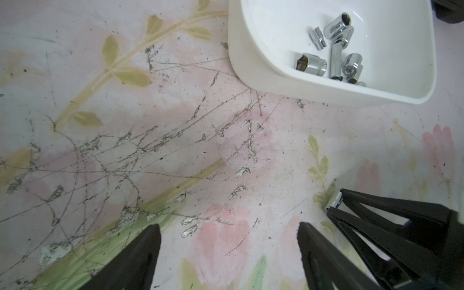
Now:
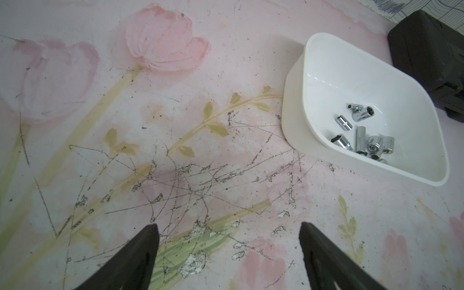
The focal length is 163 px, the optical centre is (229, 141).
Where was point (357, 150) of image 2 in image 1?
[331, 76]
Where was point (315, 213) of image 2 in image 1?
[282, 162]
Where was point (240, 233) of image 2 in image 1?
[189, 207]
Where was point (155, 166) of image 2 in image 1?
[39, 150]
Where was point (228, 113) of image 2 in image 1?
[146, 50]
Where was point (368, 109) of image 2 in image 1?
[343, 17]
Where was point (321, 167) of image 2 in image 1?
[287, 106]
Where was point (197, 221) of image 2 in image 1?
[125, 207]
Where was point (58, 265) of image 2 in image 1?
out of view
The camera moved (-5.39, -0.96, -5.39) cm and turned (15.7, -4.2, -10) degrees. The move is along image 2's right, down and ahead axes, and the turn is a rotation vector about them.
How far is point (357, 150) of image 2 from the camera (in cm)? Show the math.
Same point in image 1: (331, 76)
Lens distortion: small
Corrected for the turn = (331, 76) rotated by (-15.7, 4.2, 10) degrees = (348, 141)
Disparity in x = 348 - 357 = -9 px, too small to triangulate
Depth ≈ 27.5 cm
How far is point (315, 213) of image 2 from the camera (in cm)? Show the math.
Same point in image 1: (282, 162)
Lens distortion: small
Corrected for the turn = (282, 162) rotated by (-15.7, 4.2, 10) degrees = (292, 223)
Disparity in x = 292 - 315 = -23 px
Pixels from centre = 292 - 229 = 63 px
Depth = (focal length × move right - pixels from centre × move ahead) / disparity = (163 × (-5.39) - 63 × (-5.39)) / (-23) = (-878.57 - (-339.57)) / (-23) = -539 / (-23) = 23.4 cm
